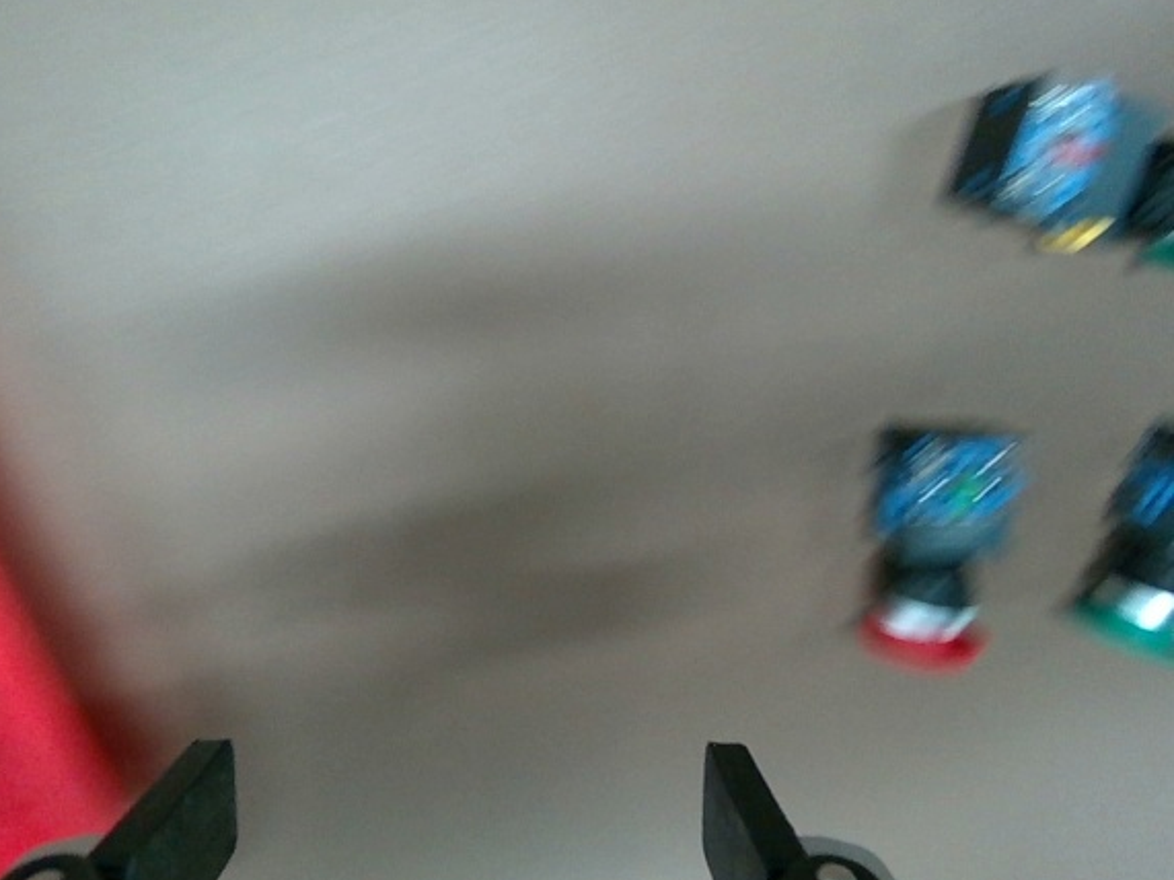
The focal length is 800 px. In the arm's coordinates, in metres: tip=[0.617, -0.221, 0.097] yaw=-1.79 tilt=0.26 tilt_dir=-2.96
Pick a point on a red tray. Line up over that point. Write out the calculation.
Red tray: pixel (19, 778)
Spot straight below the gripper: (456, 547)
Error right in the image: about -0.149 m
Error up in the image: about -0.070 m
Image right, in the arm's axes = (cos(yaw), sin(yaw)) = (cos(-1.79), sin(-1.79)) = (-0.217, -0.976)
Image up, in the arm's axes = (-sin(yaw), cos(yaw)) = (0.976, -0.217)
Move = error right * image right + error up * image up = -0.149 * (-0.217, -0.976) + (-0.070) * (0.976, -0.217) = (-0.036, 0.161) m
New position = tip + move = (0.617, -0.221) + (-0.036, 0.161) = (0.581, -0.060) m
Length of the move = sqrt((-0.036)^2 + 0.161^2) = 0.165 m
Already lined up (within 0.02 m)? 0.165 >= 0.02, so no
